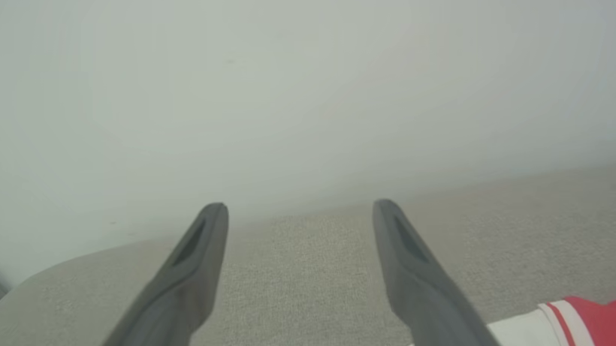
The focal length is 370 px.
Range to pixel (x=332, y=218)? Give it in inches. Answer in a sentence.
Pixel (x=332, y=218) is at a depth of 16.6 in.
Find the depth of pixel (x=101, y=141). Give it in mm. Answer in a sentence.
The z-distance from the camera to pixel (x=101, y=141) is 573 mm.
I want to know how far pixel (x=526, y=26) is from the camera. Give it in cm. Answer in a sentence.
Pixel (x=526, y=26) has a depth from the camera of 51.9 cm.
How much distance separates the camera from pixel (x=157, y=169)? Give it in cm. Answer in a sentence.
The depth of pixel (x=157, y=169) is 59.6 cm.
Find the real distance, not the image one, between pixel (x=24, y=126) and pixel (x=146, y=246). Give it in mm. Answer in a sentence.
The distance separating pixel (x=24, y=126) and pixel (x=146, y=246) is roughly 306 mm.
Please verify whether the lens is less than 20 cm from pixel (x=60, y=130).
no
